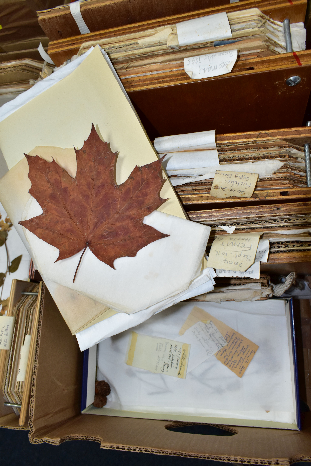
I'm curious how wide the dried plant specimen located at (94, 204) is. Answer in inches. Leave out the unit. 6
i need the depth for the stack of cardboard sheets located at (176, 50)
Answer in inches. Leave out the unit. 16
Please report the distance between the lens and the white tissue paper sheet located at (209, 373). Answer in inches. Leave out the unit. 24
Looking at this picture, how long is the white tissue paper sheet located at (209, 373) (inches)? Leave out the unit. 14
